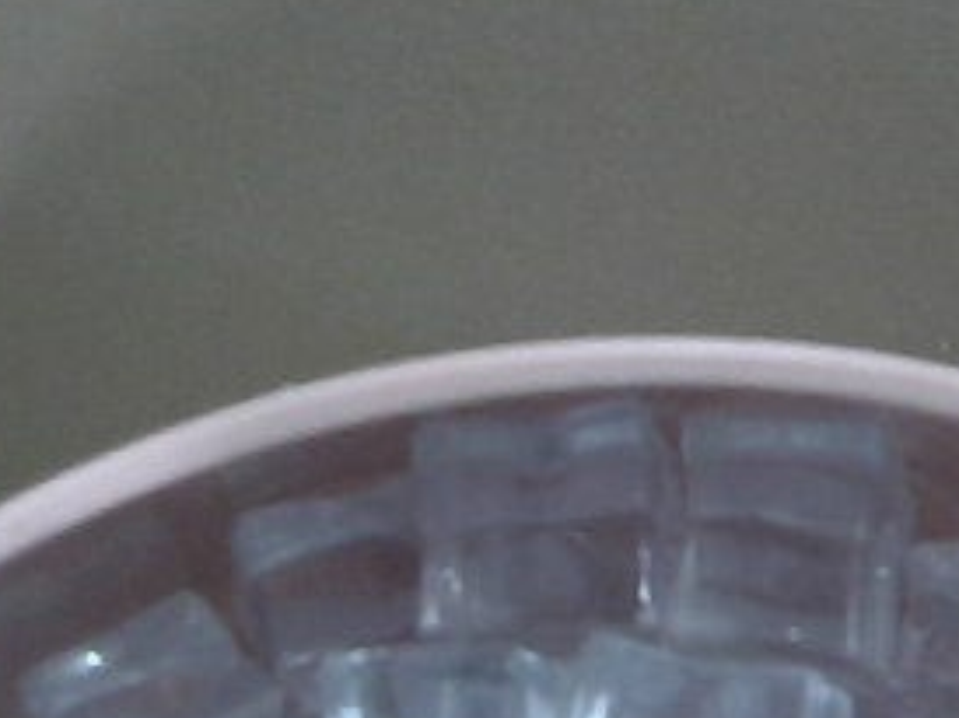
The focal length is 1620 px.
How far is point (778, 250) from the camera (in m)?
0.217
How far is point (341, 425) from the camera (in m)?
0.118
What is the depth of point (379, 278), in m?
0.215
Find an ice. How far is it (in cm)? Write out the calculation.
Location: (547, 513)
Opposite edges: (423, 535), (672, 522)
Apparent span = sqrt((672 - 423)^2 + (535 - 522)^2) = 249 px
Actual span: about 2.5 cm
Depth = focal length * actual span / apparent span = 1620 * 2.5 / 249 = 16.3 cm
